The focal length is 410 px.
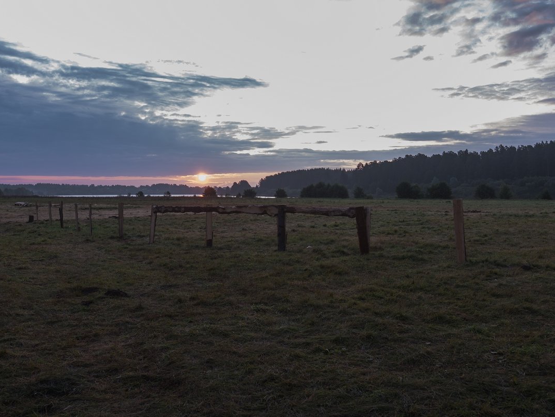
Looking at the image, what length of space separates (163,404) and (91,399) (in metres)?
0.70

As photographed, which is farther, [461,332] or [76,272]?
[76,272]

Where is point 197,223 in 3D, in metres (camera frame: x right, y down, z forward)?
(-4.85, 0.92, 24.85)

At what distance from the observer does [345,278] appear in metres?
9.05

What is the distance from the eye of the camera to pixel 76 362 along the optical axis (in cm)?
459

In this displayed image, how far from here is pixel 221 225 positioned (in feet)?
77.8

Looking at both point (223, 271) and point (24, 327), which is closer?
point (24, 327)

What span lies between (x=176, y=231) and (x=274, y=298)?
528 inches

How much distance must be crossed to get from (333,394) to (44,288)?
6.89 meters

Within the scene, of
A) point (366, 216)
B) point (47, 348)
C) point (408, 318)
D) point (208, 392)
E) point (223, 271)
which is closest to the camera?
point (208, 392)

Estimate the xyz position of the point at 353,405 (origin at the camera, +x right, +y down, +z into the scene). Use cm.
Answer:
(67, 172, 360)

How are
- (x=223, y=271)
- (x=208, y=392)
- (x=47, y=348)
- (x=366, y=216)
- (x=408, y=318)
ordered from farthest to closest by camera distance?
(x=366, y=216), (x=223, y=271), (x=408, y=318), (x=47, y=348), (x=208, y=392)

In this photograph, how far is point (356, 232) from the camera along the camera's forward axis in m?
18.2

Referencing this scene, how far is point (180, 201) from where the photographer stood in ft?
257

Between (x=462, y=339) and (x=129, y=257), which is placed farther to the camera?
(x=129, y=257)

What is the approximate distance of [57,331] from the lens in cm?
573

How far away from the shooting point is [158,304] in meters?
7.06

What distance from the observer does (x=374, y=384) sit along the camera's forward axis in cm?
398

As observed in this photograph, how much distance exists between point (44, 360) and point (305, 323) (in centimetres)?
331

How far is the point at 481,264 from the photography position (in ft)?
32.7

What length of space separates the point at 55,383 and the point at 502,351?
4.83 meters

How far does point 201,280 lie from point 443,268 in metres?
5.65

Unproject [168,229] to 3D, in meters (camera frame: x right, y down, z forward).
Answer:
(-5.54, 1.06, 20.87)
